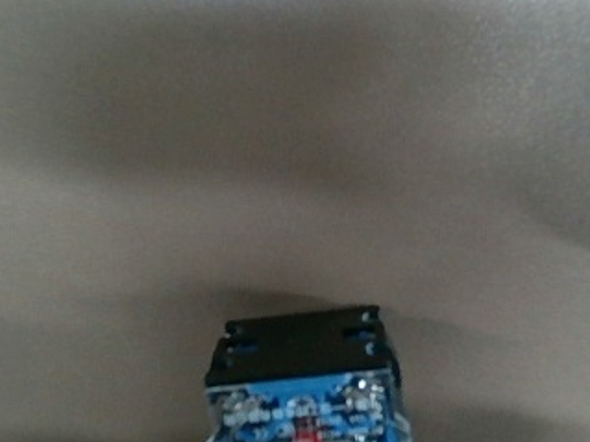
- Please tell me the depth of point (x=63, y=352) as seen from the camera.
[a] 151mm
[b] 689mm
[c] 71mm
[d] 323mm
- a
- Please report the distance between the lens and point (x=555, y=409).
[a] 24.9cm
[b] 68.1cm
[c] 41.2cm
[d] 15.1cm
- d
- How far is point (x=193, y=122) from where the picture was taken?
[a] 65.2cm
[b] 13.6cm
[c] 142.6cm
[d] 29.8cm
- b
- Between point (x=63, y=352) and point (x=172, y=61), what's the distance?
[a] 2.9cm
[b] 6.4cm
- b
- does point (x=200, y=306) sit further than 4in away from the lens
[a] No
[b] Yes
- b
